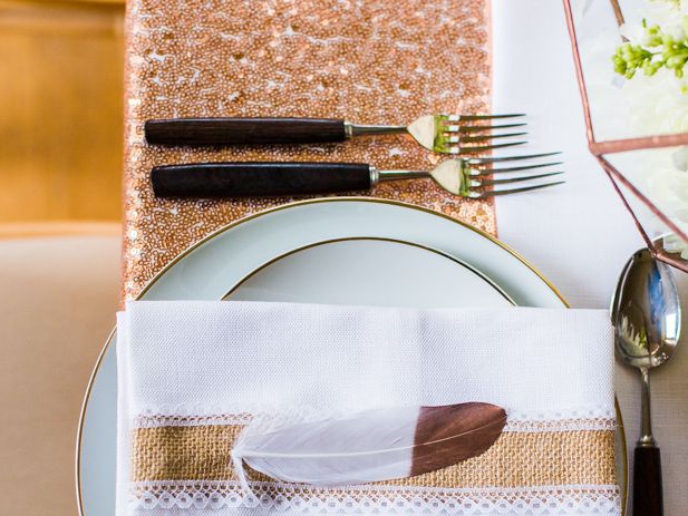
From the image, estimate how long the feather really is. A rough figure will do. Say it as you would aloud.
=> five inches
What size is the fork at pixel (348, 176) along its longest edge? A rough figure will do. Say it as you would aloud.
=> eight inches
